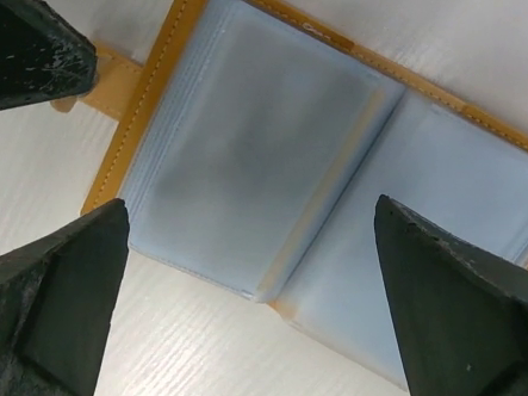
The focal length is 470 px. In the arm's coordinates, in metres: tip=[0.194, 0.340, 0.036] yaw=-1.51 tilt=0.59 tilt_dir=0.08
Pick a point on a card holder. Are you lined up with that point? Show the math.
Card holder: pixel (266, 131)
Spot straight below the gripper: (253, 192)
Offset right in the picture ≈ 0.004 m
Offset up in the picture ≈ 0.022 m
Picture right, in the arm's axes = (cos(yaw), sin(yaw)) = (cos(-1.51), sin(-1.51)) = (0.061, -0.998)
Picture up, in the arm's axes = (-sin(yaw), cos(yaw)) = (0.998, 0.061)
Move = offset right × picture right + offset up × picture up = 0.004 × (0.061, -0.998) + 0.022 × (0.998, 0.061) = (0.022, -0.003) m
Goal = tip + move = (0.194, 0.340) + (0.022, -0.003) = (0.216, 0.337) m
Length of the move = √(0.022² + (-0.003)²) = 0.022 m
Lined up (within 0.02 m)? 0.022 ≥ 0.02, so no
